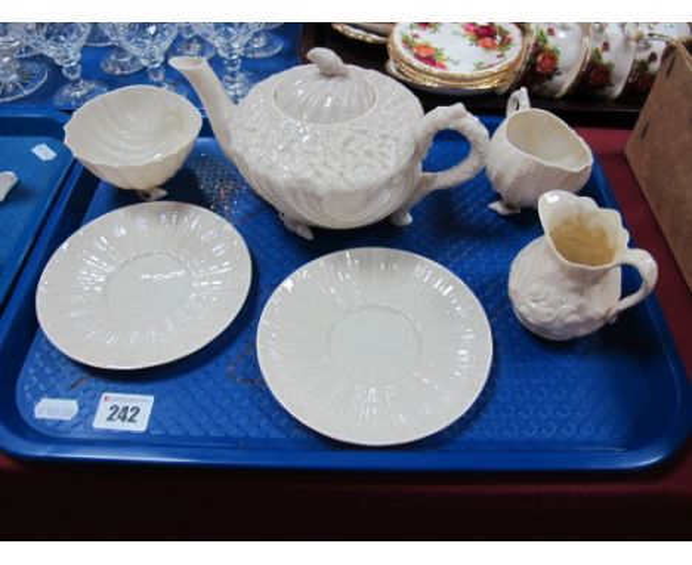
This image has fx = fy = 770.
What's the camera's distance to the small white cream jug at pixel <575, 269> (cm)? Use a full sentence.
Measured from the camera, the small white cream jug at pixel <575, 269> is 49.5 cm away.
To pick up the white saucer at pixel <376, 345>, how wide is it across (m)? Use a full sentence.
The real-world width of the white saucer at pixel <376, 345> is close to 0.163 m.
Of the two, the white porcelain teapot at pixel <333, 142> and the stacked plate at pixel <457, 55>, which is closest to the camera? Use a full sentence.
Between the stacked plate at pixel <457, 55> and the white porcelain teapot at pixel <333, 142>, the nearer to the camera turns out to be the white porcelain teapot.
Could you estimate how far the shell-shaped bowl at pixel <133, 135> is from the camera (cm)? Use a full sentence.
The camera is separated from the shell-shaped bowl at pixel <133, 135> by 65.1 cm.
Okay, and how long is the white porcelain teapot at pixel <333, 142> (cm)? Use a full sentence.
The object referred to as the white porcelain teapot at pixel <333, 142> is roughly 22.2 cm long.
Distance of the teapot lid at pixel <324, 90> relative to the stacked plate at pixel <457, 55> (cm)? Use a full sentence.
Going straight from the stacked plate at pixel <457, 55> to the teapot lid at pixel <324, 90> covers 24.9 cm.
